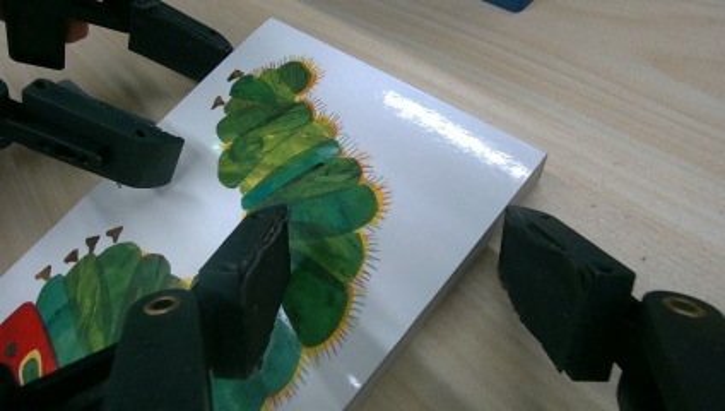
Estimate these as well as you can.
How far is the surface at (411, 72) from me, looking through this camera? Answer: Estimated at 0.145 m.
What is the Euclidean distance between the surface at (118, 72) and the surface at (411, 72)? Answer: Just about 0.154 m.
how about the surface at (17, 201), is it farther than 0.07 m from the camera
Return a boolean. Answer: true
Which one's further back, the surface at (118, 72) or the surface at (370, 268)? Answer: The surface at (118, 72) is deeper.
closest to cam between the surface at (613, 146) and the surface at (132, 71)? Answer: The surface at (613, 146) sits closer.
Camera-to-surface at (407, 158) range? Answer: Estimated at 0.111 m.
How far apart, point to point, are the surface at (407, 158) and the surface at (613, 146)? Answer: Approximately 0.063 m.
